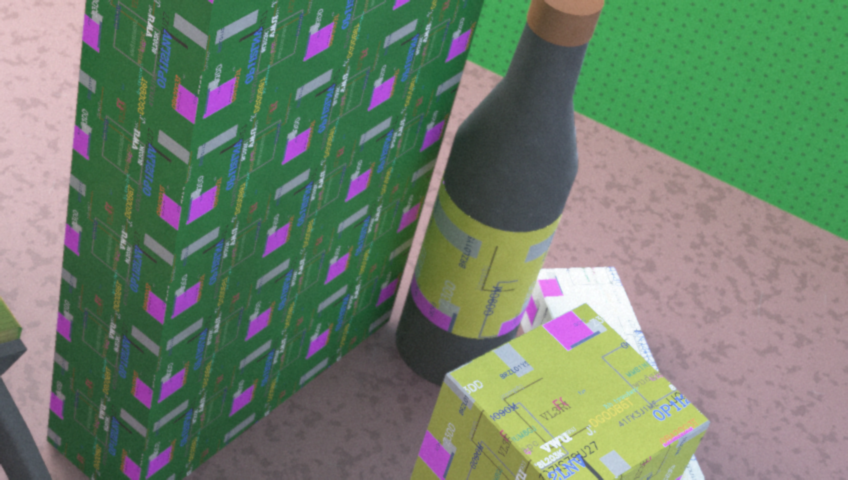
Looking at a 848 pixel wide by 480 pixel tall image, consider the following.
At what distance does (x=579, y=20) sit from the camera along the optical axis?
0.705m

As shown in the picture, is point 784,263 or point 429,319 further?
point 784,263

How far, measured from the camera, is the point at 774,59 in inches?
40.16

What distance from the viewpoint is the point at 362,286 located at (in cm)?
81.3

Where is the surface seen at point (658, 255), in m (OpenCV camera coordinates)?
(0.135, 0.009, 0.955)

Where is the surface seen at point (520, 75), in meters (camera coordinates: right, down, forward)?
(0.043, -0.072, 0.732)

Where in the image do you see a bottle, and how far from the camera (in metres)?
(499,199), 0.759 metres

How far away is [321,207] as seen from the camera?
2.359 ft

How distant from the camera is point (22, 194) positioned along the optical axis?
0.882m

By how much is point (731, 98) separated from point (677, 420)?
1.601ft

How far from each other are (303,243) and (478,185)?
88mm

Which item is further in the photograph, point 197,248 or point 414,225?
point 414,225

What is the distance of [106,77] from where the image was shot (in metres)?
0.610

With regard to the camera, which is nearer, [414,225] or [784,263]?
[414,225]

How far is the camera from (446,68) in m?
0.738

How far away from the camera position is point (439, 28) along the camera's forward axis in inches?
27.86

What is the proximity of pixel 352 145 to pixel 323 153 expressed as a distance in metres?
0.022

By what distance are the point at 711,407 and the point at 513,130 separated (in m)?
0.224
